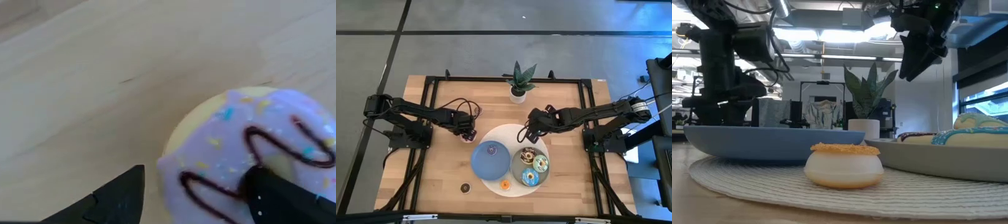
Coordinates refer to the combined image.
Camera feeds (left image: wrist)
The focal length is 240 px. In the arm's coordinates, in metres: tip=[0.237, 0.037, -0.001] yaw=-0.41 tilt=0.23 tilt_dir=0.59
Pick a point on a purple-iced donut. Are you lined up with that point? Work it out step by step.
Purple-iced donut: at (215, 155)
Going straight down, the gripper lands at: (187, 175)
Error right in the picture ≈ 0.006 m
Error up in the picture ≈ 0.014 m
Picture right, in the arm's axes = (cos(yaw), sin(yaw)) = (cos(-0.41), sin(-0.41)) = (0.917, -0.399)
Picture up, in the arm's axes = (-sin(yaw), cos(yaw)) = (0.399, 0.917)
Move = error right · picture right + error up · picture up = 0.006 · (0.917, -0.399) + 0.014 · (0.399, 0.917) = (0.011, 0.010) m
Target = tip + move = (0.237, 0.037) + (0.011, 0.010) = (0.248, 0.047) m
Length of the move = √(0.011² + 0.010²) = 0.015 m
Lined up (within 0.02 m)? 0.015 < 0.02, so yes
